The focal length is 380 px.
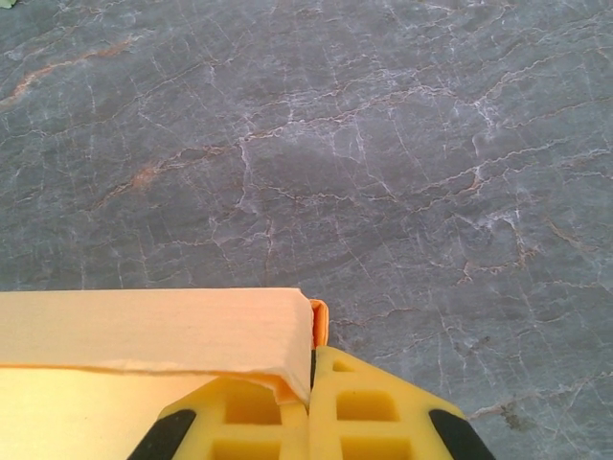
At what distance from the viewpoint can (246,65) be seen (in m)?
0.24

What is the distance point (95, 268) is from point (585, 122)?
0.982 ft

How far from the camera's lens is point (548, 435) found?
0.582ft

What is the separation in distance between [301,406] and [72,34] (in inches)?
11.90

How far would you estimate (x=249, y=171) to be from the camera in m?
0.22

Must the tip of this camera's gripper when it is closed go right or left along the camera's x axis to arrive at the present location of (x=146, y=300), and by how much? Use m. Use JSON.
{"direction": "left", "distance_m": 0.046}

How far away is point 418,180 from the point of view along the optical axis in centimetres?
21.6

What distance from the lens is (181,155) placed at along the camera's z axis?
0.746ft

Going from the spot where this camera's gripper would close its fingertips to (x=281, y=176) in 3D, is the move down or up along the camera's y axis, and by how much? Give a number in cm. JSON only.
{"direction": "up", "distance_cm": 6.5}

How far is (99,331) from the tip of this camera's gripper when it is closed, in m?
0.06

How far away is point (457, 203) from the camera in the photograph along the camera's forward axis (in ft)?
0.69

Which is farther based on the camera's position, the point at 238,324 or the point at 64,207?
the point at 64,207

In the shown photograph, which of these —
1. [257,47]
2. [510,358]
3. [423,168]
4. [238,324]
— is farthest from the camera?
[257,47]

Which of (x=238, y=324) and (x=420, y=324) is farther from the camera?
(x=420, y=324)

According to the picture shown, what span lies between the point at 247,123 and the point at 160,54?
8.2cm

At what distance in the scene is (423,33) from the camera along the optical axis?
0.24m

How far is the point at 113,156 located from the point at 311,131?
0.404 ft

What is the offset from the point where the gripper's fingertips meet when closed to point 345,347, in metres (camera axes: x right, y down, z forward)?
(0.018, 0.027, 0.100)

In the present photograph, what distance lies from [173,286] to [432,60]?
0.21 metres

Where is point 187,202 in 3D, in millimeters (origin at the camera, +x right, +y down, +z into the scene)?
(-72, -14, 219)

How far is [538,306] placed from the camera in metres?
0.19

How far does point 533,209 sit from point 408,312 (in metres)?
0.09

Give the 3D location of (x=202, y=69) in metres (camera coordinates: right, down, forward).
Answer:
(-0.071, -0.103, 0.244)

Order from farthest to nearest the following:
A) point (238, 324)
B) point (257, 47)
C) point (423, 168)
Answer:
point (257, 47) > point (423, 168) > point (238, 324)

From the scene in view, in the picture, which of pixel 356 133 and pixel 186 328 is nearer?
pixel 186 328

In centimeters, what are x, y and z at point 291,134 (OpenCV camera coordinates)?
(-1.1, -5.6, 22.8)

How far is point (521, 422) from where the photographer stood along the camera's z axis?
0.589 ft
